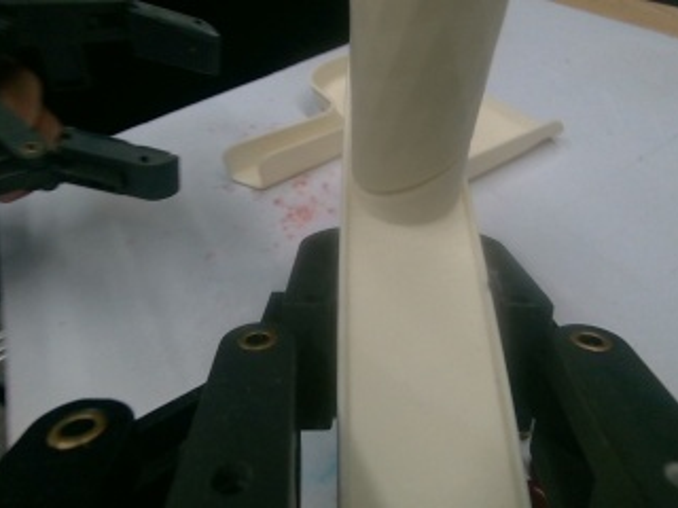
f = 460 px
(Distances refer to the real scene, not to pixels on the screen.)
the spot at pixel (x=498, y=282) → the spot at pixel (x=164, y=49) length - 8in.
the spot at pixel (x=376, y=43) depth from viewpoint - 3in.
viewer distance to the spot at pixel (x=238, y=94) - 15in.
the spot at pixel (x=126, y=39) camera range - 9in.
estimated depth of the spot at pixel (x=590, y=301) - 8in.
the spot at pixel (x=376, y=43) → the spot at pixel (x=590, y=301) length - 7in.
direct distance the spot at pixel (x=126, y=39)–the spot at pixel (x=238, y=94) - 7in.
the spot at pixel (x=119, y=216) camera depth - 12in.
